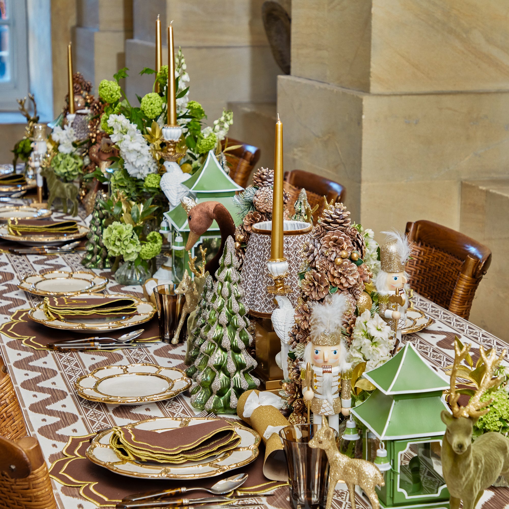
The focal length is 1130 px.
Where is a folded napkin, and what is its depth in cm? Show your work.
Pixel: (174, 442)
Endpoints: (110, 446), (239, 438)
Size in the image = √((239 - 110)² + (446 - 438)²) = 129 px
Physical size ≈ 21.0 cm
Distance from the camera = focal length × physical size / size in the image = 1130 × 21.0 / 129 = 184.0 cm
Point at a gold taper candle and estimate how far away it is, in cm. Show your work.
Pixel: (277, 197)
Endpoints: (276, 259), (278, 114)
Size in the image = √((278 - 276)² + (259 - 114)²) = 145 px
Physical size ≈ 24.9 cm
Distance from the camera = focal length × physical size / size in the image = 1130 × 24.9 / 145 = 194.0 cm
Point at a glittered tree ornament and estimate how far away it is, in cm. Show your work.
Pixel: (225, 343)
Endpoints: (219, 412), (233, 239)
Size in the image = √((233 - 219)² + (412 - 239)²) = 174 px
Physical size ≈ 31.0 cm
Distance from the camera = focal length × physical size / size in the image = 1130 × 31.0 / 174 = 201.3 cm
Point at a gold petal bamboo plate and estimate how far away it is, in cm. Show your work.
Pixel: (171, 468)
Endpoints: (87, 455), (258, 450)
Size in the image = √((258 - 87)² + (455 - 450)²) = 171 px
Physical size ≈ 27.3 cm
Distance from the camera = focal length × physical size / size in the image = 1130 × 27.3 / 171 = 180.4 cm
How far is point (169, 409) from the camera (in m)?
2.050
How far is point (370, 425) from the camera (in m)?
1.711
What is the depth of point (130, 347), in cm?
236.8
